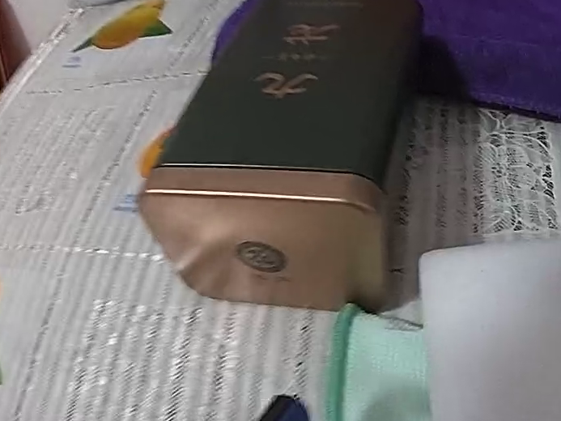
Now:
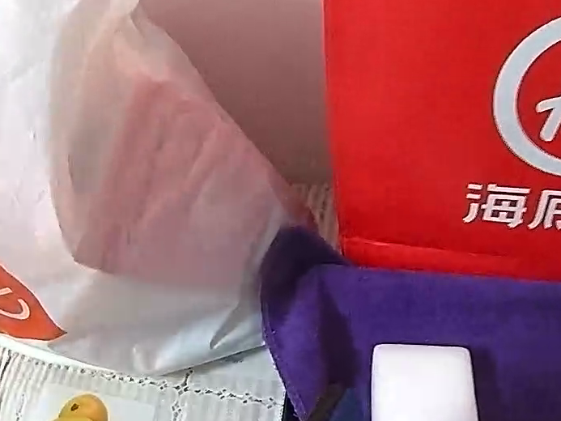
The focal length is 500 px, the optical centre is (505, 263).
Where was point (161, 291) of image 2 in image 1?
out of view
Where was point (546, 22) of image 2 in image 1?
out of view
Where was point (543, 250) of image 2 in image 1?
out of view
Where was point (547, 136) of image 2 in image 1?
out of view
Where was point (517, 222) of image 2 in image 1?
out of view
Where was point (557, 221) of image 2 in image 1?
out of view
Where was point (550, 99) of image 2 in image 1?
out of view
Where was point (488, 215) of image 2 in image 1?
out of view
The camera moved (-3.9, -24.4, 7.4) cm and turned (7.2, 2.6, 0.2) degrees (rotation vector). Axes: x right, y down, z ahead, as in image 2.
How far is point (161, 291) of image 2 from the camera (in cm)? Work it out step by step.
Same point in image 1: out of view, so can't triangulate
Depth by eye: about 17.7 cm
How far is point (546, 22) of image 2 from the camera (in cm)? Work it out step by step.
Same point in image 1: out of view, so can't triangulate
Depth by eye: about 17.4 cm
